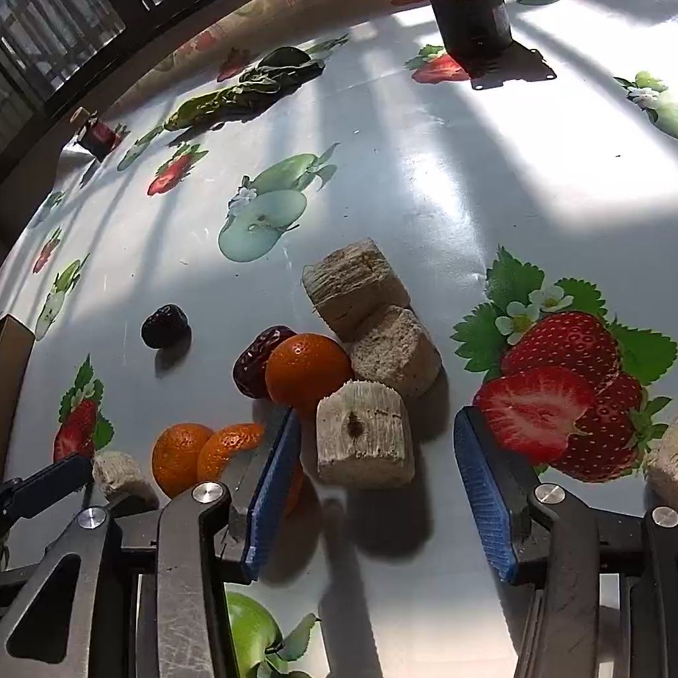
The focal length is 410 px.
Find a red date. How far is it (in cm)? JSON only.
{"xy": [259, 359], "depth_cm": 14.6}
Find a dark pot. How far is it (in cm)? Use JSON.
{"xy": [470, 15], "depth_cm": 22.9}
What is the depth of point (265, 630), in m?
0.10
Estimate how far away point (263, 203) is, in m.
0.23
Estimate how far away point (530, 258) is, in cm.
14.8
